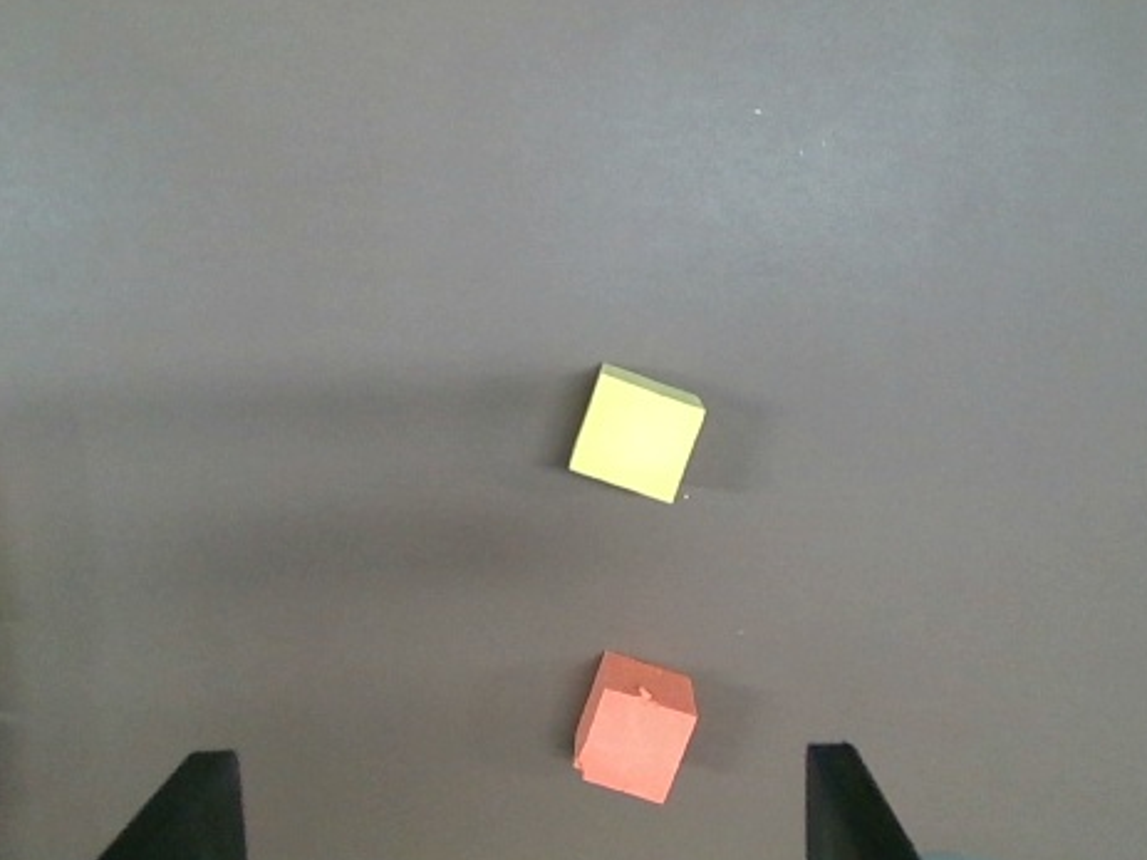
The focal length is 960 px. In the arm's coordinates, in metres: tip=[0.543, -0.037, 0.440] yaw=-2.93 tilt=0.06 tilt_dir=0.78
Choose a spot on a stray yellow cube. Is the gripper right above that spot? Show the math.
Stray yellow cube: pixel (642, 425)
Spot straight below the gripper: (598, 415)
Gap right in the image: about 0.024 m
Gap up in the image: about -0.005 m
Image right, in the arm's axes = (cos(yaw), sin(yaw)) = (cos(-2.93), sin(-2.93)) = (-0.978, -0.210)
Image up, in the arm's axes = (-sin(yaw), cos(yaw)) = (0.210, -0.978)
Move = gap right * image right + gap up * image up = 0.024 * (-0.978, -0.210) + (-0.005) * (0.210, -0.978) = (-0.025, 0.000) m
Goal = tip + move = (0.543, -0.037) + (-0.025, 0.000) = (0.518, -0.037) m
Distance to move = sqrt((-0.025)^2 + 0.000^2) = 0.025 m
Lined up (within 0.02 m)? 0.025 >= 0.02, so no
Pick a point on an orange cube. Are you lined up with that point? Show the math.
Orange cube: pixel (637, 722)
Spot straight below the gripper: (598, 415)
Gap right in the image: about 0.021 m
Gap up in the image: about -0.185 m
Image right, in the arm's axes = (cos(yaw), sin(yaw)) = (cos(-2.93), sin(-2.93)) = (-0.978, -0.210)
Image up, in the arm's axes = (-sin(yaw), cos(yaw)) = (0.210, -0.978)
Move = gap right * image right + gap up * image up = 0.021 * (-0.978, -0.210) + (-0.185) * (0.210, -0.978) = (-0.059, 0.177) m
Goal = tip + move = (0.543, -0.037) + (-0.059, 0.177) = (0.484, 0.140) m
Distance to move = sqrt((-0.059)^2 + 0.177^2) = 0.187 m
Lined up (within 0.02 m)? 0.187 >= 0.02, so no
